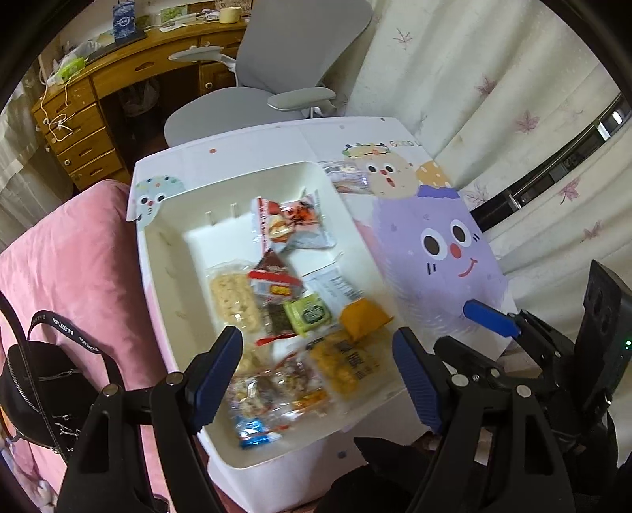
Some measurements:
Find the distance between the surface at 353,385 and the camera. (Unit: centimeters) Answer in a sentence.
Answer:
From the viewpoint of this photo, the surface at 353,385 is 23cm away.
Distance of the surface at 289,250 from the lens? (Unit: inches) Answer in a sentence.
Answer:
Measured from the camera, the surface at 289,250 is 14in away.
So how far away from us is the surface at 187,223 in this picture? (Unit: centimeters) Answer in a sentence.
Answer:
Measured from the camera, the surface at 187,223 is 31cm away.
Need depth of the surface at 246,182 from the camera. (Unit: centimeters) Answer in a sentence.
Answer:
From the lens, the surface at 246,182 is about 30cm away.
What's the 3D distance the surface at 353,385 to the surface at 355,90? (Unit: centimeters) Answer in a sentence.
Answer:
In the real scene, the surface at 353,385 and the surface at 355,90 are separated by 75cm, point to point.
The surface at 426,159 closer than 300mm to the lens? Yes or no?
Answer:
No.
